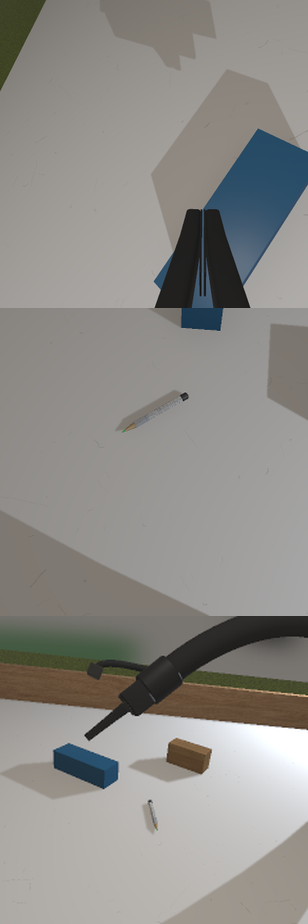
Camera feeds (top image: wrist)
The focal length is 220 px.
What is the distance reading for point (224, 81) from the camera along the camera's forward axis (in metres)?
0.241

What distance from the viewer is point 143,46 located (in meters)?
0.341

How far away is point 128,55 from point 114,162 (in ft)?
0.576

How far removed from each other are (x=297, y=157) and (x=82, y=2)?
1.774 ft

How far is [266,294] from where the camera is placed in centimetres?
15.4

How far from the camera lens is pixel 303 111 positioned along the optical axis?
0.598 ft

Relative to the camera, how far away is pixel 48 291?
0.878 ft

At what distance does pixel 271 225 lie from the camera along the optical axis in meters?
0.130

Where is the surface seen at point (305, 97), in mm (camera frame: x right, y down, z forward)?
(148, -56, 186)

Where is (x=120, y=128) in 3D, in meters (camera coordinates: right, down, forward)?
(-0.041, -0.035, 0.302)

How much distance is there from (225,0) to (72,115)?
0.919 ft

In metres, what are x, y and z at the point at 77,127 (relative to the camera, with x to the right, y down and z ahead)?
(-0.106, -0.040, 0.348)

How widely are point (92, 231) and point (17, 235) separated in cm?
12.5

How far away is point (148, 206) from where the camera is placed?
0.237 meters

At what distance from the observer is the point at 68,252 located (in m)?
0.272

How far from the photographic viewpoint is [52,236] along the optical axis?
0.963ft
